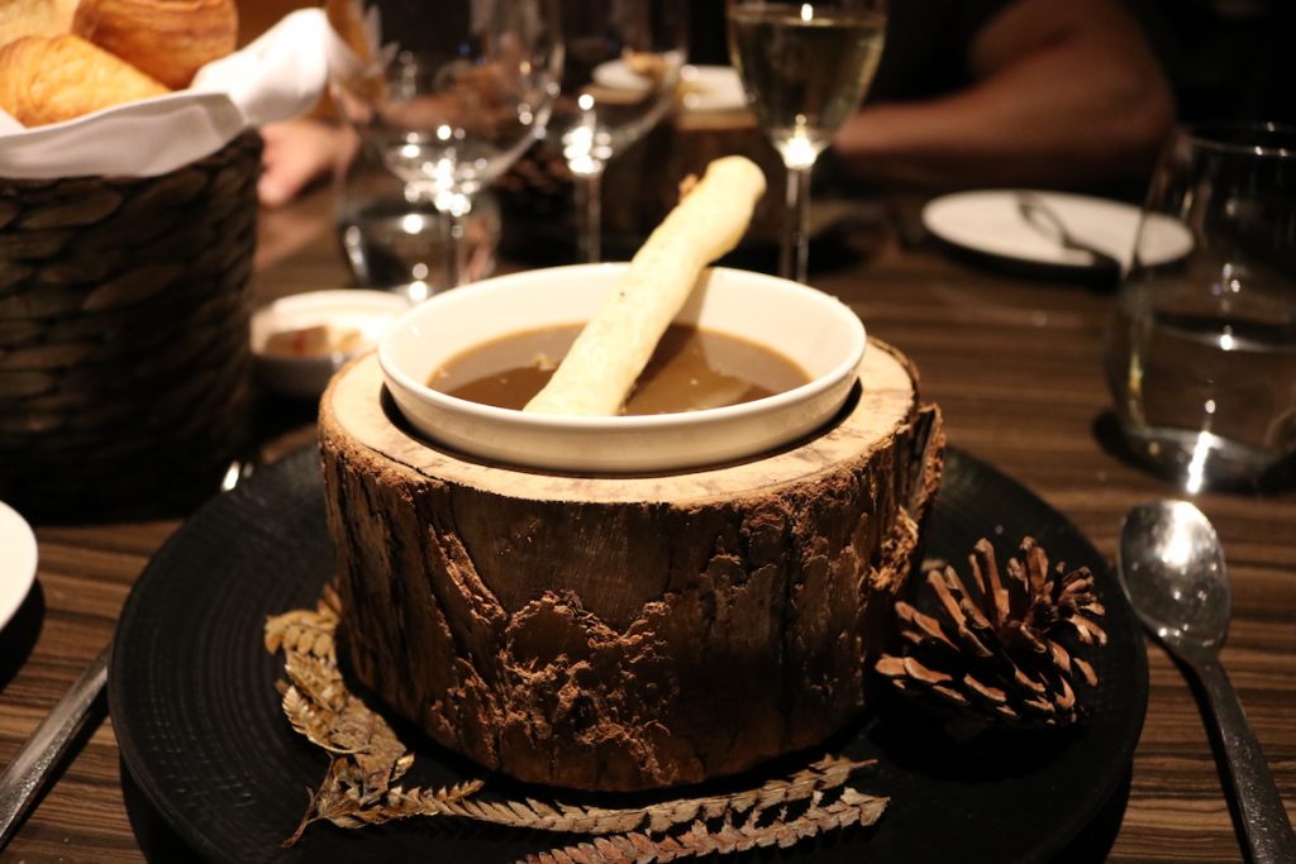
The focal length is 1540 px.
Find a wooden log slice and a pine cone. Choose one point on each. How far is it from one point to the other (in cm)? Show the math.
Wooden log slice: pixel (627, 591), depth ≈ 38.0 cm
Pine cone: pixel (1001, 641), depth ≈ 40.8 cm
Offset across the image ≈ 10.0 cm
Depth offset = 40.8 - 38.0 = 2.8 cm
Distance = sqrt(offset across the image^2 + depth offset^2) = sqrt(10.0^2 + 2.8^2) = 10.4 cm
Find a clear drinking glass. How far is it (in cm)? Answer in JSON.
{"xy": [405, 230], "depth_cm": 79.1}
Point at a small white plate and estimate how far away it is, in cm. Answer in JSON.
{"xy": [1037, 247], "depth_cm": 81.4}
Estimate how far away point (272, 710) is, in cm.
42.5
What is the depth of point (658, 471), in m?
0.385
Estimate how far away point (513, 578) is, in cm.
38.3
